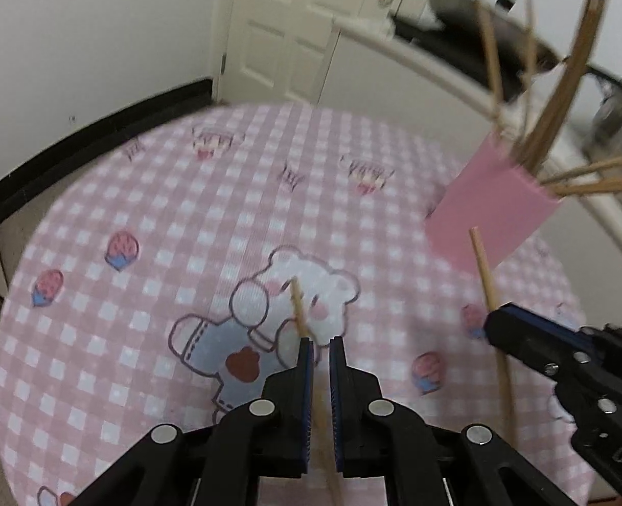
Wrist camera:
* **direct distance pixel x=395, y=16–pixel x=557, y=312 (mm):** 521
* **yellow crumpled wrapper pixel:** no yellow crumpled wrapper visible
